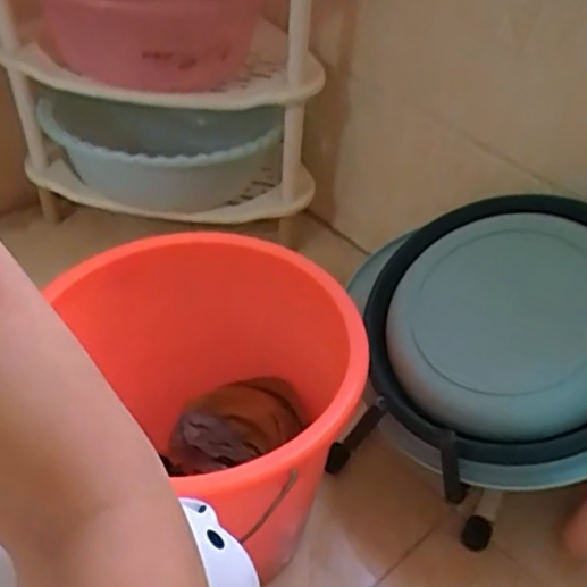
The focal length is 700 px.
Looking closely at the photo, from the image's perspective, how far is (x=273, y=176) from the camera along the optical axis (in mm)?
1125

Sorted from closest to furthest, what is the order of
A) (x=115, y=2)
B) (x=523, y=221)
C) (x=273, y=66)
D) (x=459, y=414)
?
(x=459, y=414), (x=523, y=221), (x=115, y=2), (x=273, y=66)

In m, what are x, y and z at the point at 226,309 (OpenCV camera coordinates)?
(-0.073, 0.018, 0.761)

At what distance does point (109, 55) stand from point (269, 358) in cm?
45.9

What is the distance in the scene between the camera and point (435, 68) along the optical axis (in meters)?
0.958

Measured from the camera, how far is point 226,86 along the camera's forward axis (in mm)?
994

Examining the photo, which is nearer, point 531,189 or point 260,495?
point 260,495

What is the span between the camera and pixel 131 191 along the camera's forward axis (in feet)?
3.495

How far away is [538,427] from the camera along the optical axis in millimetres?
695

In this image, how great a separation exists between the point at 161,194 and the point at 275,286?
1.401 feet

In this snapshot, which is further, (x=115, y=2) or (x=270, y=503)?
(x=115, y=2)

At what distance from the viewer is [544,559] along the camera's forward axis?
0.805 meters

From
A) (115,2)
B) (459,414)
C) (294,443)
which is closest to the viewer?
(294,443)

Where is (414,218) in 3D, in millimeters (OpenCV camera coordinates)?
(193, -118, 1104)

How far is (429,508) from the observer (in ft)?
2.806

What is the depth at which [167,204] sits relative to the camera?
1095 mm

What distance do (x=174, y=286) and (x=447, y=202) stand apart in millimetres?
461

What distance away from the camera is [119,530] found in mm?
244

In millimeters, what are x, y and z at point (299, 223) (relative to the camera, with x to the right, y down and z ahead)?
(11, -124, 1246)

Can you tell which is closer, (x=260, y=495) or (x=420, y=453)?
(x=260, y=495)

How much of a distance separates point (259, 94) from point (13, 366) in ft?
2.607

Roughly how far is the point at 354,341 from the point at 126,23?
1.773ft

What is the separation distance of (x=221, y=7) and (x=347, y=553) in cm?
73.7
